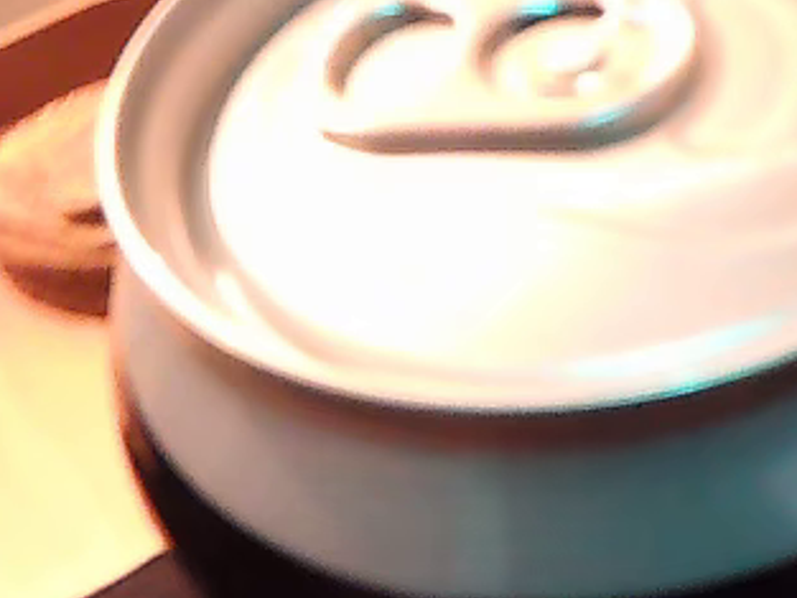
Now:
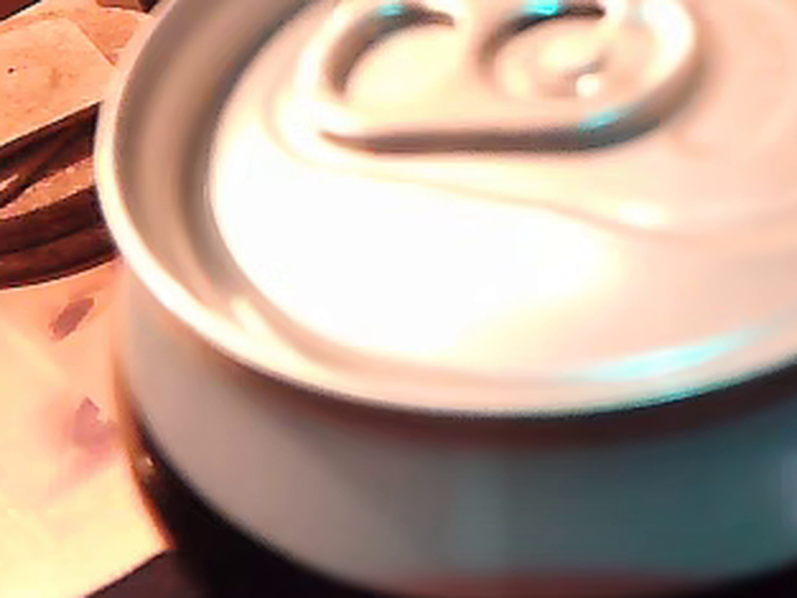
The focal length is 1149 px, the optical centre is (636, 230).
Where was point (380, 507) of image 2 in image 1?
moved
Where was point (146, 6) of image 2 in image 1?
hidden
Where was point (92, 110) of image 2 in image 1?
hidden
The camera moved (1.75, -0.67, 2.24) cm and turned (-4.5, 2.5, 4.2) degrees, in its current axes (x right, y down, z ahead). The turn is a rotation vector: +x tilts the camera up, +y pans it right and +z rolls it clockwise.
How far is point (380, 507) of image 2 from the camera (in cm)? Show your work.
Match in image 1: it moved, so can't triangulate
Depth by eye ≈ 6.5 cm
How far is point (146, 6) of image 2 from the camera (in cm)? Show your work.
Match in image 1: hidden, so can't triangulate
Depth by eye ≈ 66.3 cm
